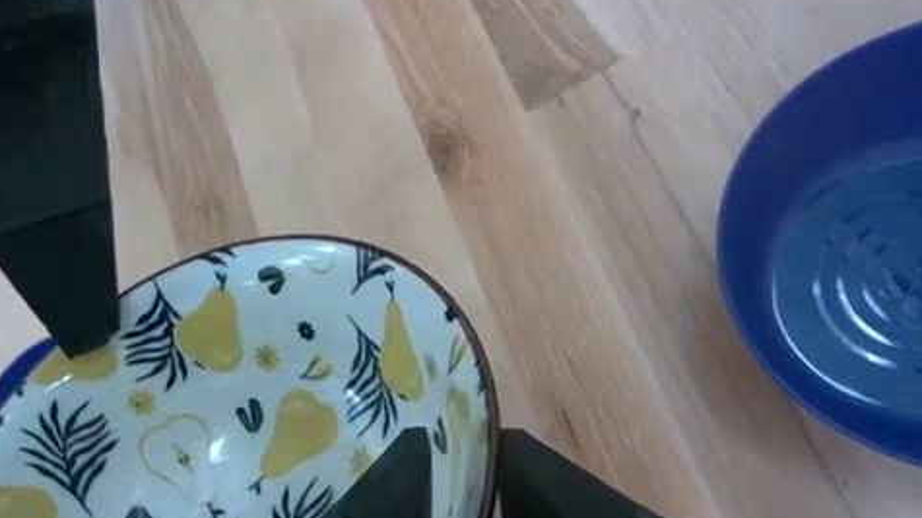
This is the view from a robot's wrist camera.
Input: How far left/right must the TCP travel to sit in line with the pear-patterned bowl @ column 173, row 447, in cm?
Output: 7.1 centimetres left
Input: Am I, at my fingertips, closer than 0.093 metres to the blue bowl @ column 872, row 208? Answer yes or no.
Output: no
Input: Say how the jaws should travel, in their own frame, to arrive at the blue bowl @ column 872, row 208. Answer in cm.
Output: 13.4 centimetres right, then 2.6 centimetres up, then 9.9 centimetres forward
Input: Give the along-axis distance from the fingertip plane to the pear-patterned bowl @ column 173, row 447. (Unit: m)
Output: 0.047 metres
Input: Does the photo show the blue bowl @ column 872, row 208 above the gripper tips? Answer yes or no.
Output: yes
